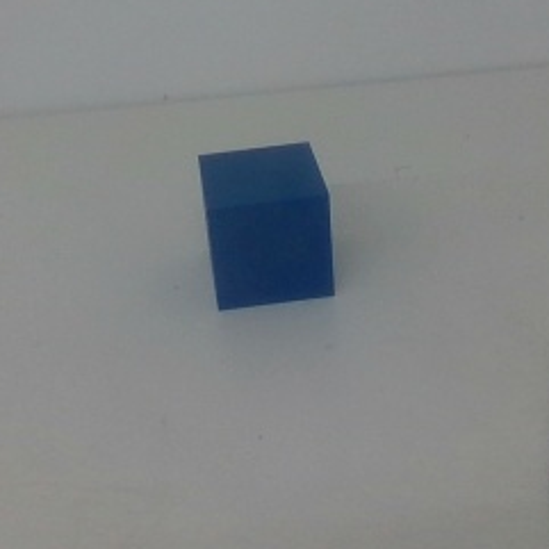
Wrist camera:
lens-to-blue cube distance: 41.9cm.
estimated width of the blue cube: 4.9cm.
